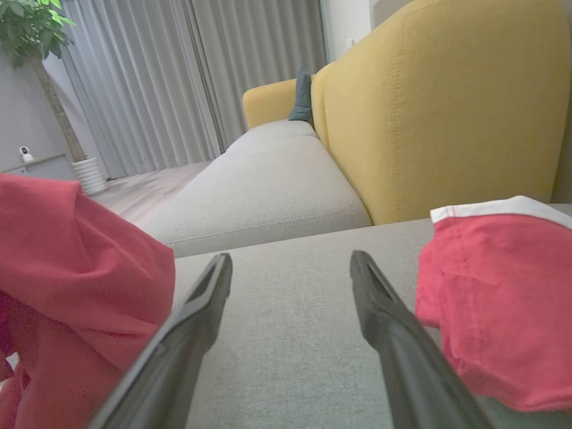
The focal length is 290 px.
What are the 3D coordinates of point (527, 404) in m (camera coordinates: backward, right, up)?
(-0.140, 0.126, -0.099)

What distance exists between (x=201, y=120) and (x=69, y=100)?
58.92 inches

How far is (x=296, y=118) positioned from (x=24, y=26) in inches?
101.43

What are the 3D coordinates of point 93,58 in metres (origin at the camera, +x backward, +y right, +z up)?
(-3.489, -2.232, 1.817)

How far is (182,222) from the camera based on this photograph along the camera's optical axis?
66.7cm

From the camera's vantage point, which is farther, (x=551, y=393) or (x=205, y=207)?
(x=205, y=207)

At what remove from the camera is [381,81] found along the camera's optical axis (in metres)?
0.50

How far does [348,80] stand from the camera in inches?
29.69

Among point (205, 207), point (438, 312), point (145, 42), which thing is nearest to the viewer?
point (438, 312)

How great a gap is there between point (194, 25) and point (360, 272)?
4.00 meters

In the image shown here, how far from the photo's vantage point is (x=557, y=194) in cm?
52.1

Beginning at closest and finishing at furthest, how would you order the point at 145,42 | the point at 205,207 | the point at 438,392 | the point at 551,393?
the point at 438,392, the point at 551,393, the point at 205,207, the point at 145,42

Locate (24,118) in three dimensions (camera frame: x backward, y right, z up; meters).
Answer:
(-2.840, -2.539, 0.936)

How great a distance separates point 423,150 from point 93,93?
4268mm

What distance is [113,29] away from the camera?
11.092 ft

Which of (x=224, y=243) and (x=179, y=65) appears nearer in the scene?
(x=224, y=243)

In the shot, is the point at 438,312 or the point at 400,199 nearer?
the point at 438,312

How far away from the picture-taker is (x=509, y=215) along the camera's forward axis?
21.4 centimetres

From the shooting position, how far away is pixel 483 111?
1.512ft

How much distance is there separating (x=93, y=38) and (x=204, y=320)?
176.02 inches

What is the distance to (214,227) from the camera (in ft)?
2.08

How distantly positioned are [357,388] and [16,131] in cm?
372.2

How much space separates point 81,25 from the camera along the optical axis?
337.2cm
